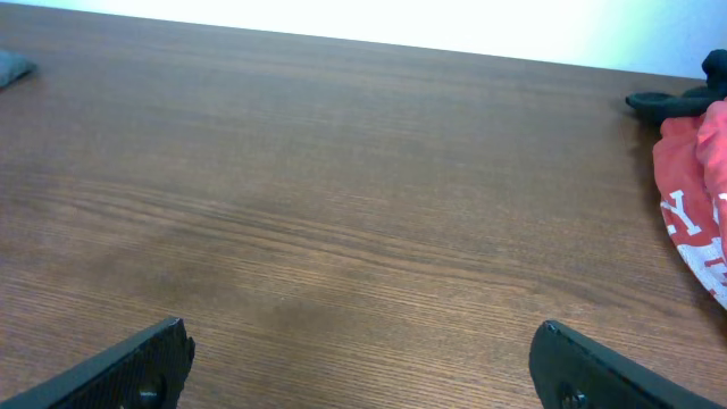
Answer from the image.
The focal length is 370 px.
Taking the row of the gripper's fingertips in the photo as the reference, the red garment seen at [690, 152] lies above it.
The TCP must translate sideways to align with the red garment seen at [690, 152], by 30 cm right.
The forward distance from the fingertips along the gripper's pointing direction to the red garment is 25 cm.
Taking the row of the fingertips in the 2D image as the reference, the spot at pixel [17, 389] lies below it.
